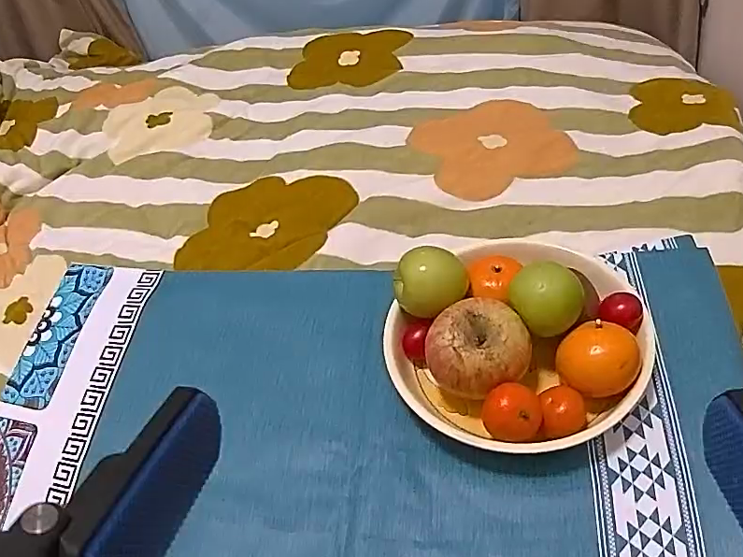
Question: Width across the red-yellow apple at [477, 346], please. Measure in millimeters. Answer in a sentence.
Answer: A gripper closing on the red-yellow apple at [477, 346] needs an opening of about 72 mm.

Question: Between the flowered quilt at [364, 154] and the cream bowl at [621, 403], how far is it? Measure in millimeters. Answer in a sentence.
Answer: A string stretched from the cream bowl at [621, 403] to the flowered quilt at [364, 154] would measure 704 mm.

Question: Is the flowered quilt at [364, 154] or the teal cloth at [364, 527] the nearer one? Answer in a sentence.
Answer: Comparing how far the flowered quilt at [364, 154] and the teal cloth at [364, 527] are from the camera, the nearer is the teal cloth.

